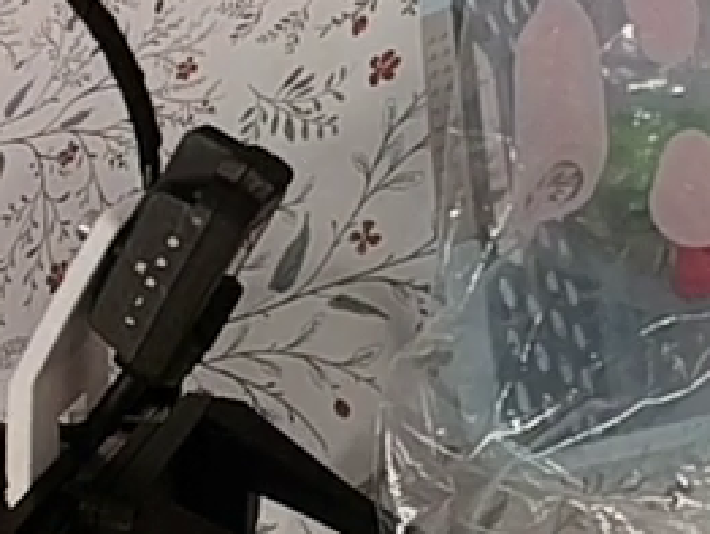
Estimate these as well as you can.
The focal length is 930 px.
[request] what is distance of the surface at (x=657, y=98) to the camera
A rough figure will do.
[reply] 19cm.
[request] what is distance of the surface at (x=475, y=421) to the camera
A rough figure will do.
[reply] 22cm.
[request] what is distance of the surface at (x=524, y=329) to the camera
A rough figure will do.
[reply] 22cm.
[request] what is distance of the surface at (x=302, y=182) to the camera
A rough figure will do.
[reply] 40cm.
